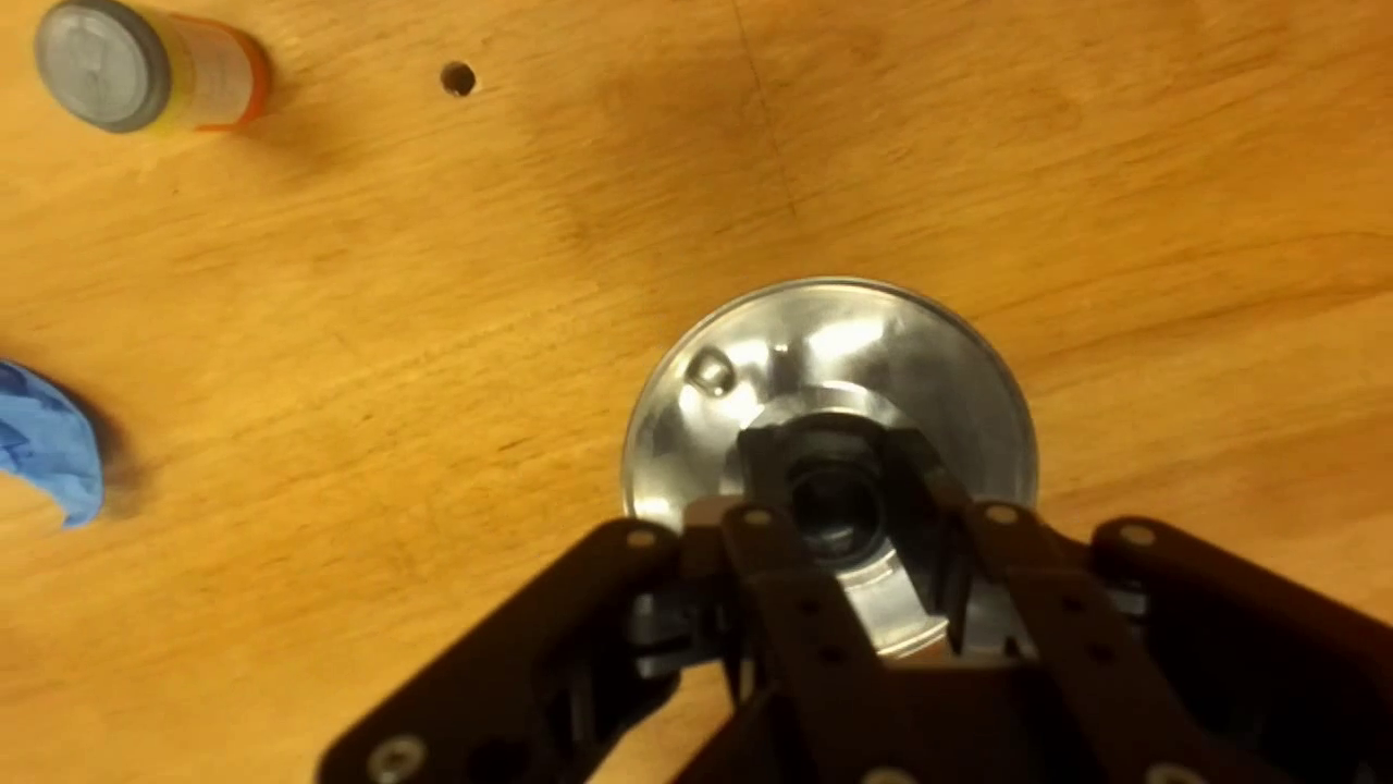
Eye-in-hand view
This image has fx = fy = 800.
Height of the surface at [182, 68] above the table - 4.5cm.
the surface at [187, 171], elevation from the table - 0.0cm.
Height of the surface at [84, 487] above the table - 1.6cm.
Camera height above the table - 24.2cm.
